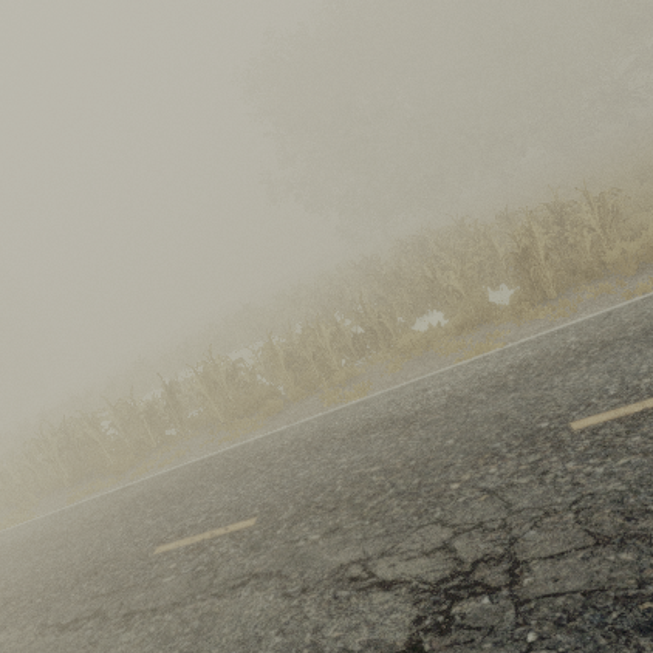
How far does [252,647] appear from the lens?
4.38m

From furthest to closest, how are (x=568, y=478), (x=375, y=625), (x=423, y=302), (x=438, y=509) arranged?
(x=423, y=302) → (x=438, y=509) → (x=568, y=478) → (x=375, y=625)

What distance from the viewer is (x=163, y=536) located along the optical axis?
7.35 metres

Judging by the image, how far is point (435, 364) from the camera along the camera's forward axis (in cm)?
1038

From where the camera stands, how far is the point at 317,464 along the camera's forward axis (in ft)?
24.6

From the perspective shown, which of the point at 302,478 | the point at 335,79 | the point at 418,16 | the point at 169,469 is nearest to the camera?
the point at 302,478

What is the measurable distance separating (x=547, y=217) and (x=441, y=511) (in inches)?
382

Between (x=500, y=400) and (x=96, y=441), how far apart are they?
1144cm

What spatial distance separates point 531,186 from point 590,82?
11.5m

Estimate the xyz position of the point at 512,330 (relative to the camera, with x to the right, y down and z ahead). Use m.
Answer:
(3.66, 0.14, 10.32)

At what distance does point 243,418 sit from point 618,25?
112 feet

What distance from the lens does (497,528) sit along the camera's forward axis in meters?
4.60

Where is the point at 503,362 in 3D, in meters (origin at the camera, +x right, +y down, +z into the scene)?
(2.85, 0.64, 8.38)

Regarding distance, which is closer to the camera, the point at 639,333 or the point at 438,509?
the point at 438,509

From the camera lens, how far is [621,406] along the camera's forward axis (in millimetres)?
5665

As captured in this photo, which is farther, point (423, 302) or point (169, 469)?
point (423, 302)

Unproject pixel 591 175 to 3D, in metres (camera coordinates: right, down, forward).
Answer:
(11.69, -6.58, 24.01)

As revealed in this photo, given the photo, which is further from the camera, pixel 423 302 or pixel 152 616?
pixel 423 302

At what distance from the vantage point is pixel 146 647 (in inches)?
196
